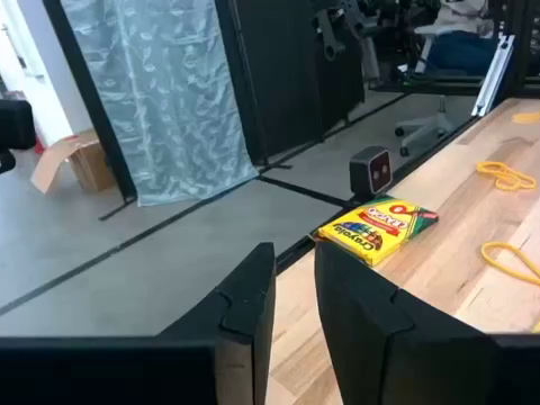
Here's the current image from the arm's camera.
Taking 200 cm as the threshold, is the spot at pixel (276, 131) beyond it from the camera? Yes
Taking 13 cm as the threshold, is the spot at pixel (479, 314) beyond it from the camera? Yes
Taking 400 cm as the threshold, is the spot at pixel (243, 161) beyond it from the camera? No
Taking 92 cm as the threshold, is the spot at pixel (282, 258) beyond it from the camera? No
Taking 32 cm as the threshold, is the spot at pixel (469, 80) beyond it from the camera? Yes
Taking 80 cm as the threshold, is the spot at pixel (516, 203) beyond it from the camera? No
